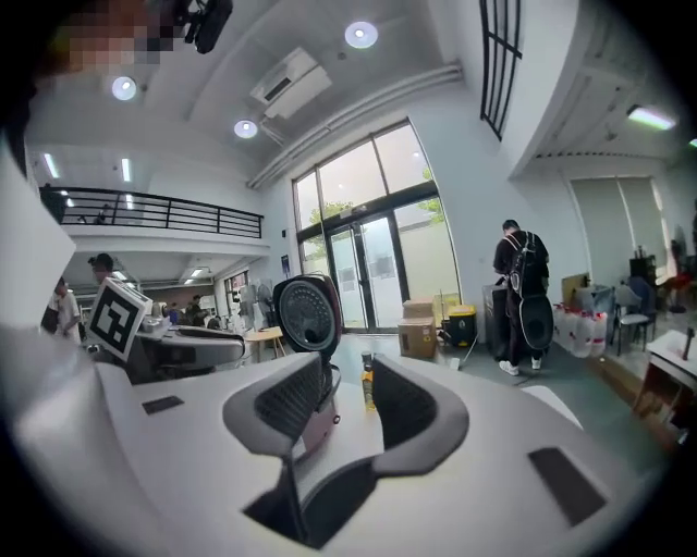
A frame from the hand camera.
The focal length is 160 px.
Which of these is closer to the viewer: the spot at (419, 223) or the raised lid near (308, 314)?
Answer:
Pretty sure it's the raised lid near (308, 314).
How much distance separates the camera from the yellow bottle near (367, 386)? No need to be exact.
Answer:
Roughly 0.5 m.
Depth check: is the spot at (464, 326) in front of the spot at (475, 374) from the camera's point of view? Yes or no?
Answer:
no
Length of the straight line joining the raised lid near (308, 314) and the yellow bottle near (367, 386)? No need to be exact.
Answer:
About 0.3 m.
Find the difference in distance from the camera, the spot at (267, 201) versus the spot at (399, 274). No need to be exact.
Answer:
1.6 m farther.
which is nearer, the spot at (460, 369) or the spot at (304, 284)
Answer:
The spot at (304, 284) is in front.
How far is the spot at (399, 274) located from the spot at (464, 326)? No need to be exact.
Answer:
Roughly 1.5 m in a straight line.
